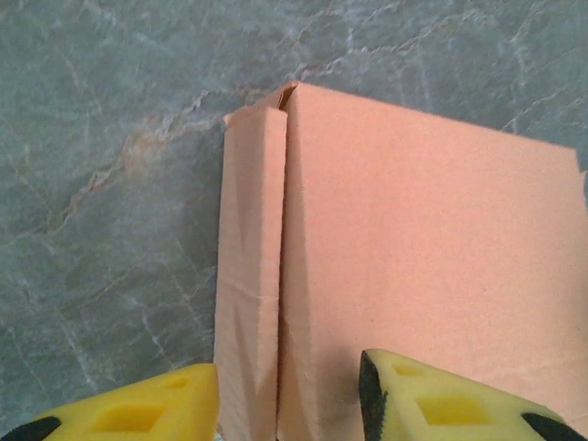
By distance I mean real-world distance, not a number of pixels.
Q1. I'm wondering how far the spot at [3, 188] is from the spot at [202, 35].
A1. approx. 0.077 m

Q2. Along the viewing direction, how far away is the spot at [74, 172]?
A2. approx. 0.113 m

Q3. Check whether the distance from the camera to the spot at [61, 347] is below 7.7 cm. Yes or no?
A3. no

